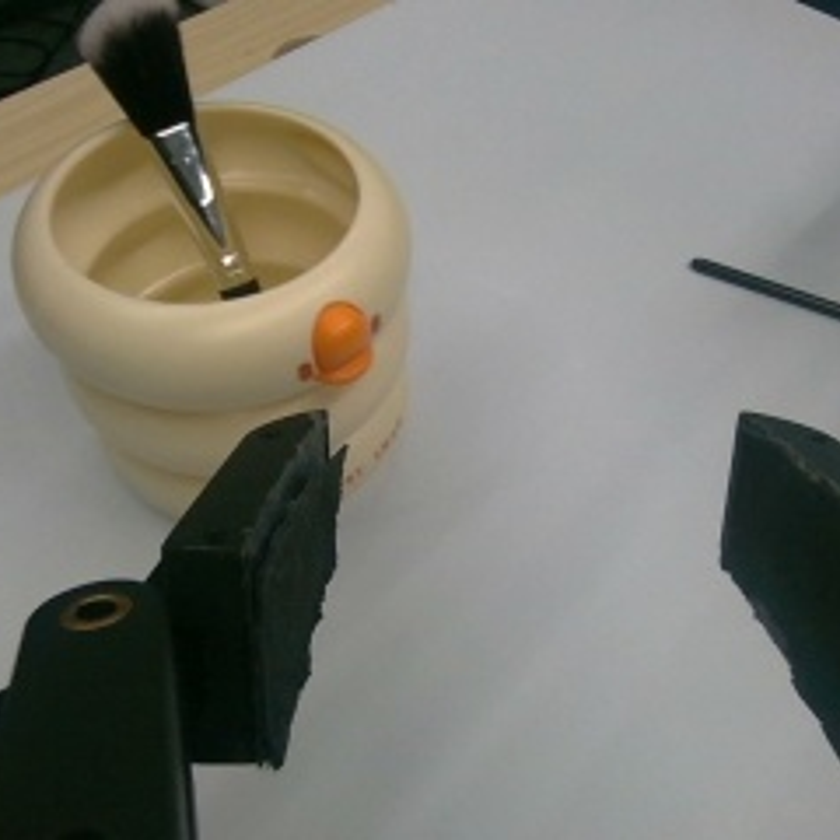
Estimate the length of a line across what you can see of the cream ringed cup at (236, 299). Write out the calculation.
Physical span ≈ 9.1 cm
Opposite edges: (44, 340), (407, 263)
Span in pixels = √((407 − 44)² + (340 − 263)²) = 371 px
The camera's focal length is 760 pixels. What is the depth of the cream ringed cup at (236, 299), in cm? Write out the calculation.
Distance = focal length × physical span / span in pixels = 760 × 9.1 / 371 = 18.6 cm
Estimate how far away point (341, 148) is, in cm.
21.2
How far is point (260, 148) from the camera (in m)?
0.231
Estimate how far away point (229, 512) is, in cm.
7.5
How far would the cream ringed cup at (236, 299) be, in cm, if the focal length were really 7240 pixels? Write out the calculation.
Distance = focal length × physical span / span in pixels = 7240 × 9.1 / 371 = 177.6 cm
